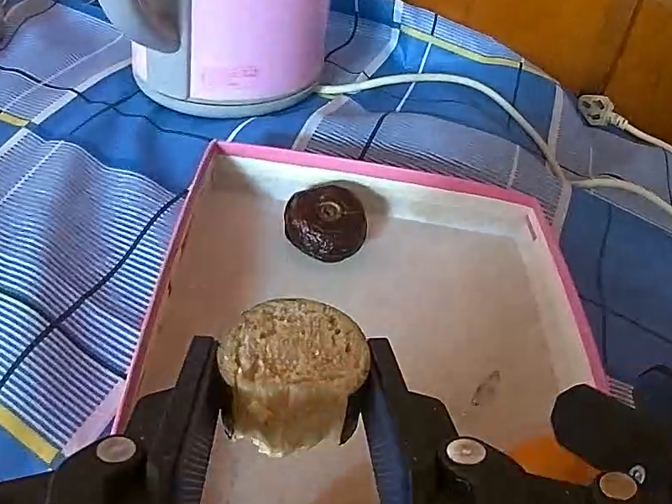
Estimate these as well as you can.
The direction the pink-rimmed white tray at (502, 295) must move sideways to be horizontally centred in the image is left.
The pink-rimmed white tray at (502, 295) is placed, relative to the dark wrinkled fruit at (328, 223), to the right in this shot.
